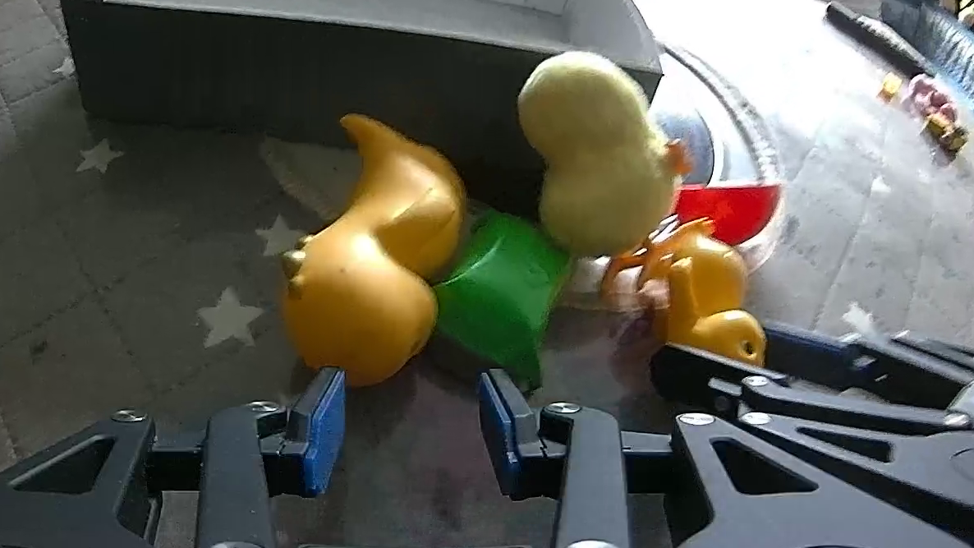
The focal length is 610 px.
The small rubber duck at pixel <714, 297> doesn't move. Which way, right or left, does the green block at pixel <501, 290> need to travel in the image to reach it? Right.
Does the dark remote have to move farther from or closer to the camera to get to the large yellow rubber duck at pixel <379, 265>? Closer.
Against the dark remote, is the red bowl at pixel <732, 207> positioned right or left in this shot? Left.
With the camera as the reference point, is the dark remote closer or farther than the red bowl at pixel <732, 207>? Farther.
Look at the large yellow rubber duck at pixel <379, 265>: is the plush chick to its left or its right in the photo? Right.
Take the large yellow rubber duck at pixel <379, 265> as the reference point: in the frame, is the plush chick up or down from it? Up.
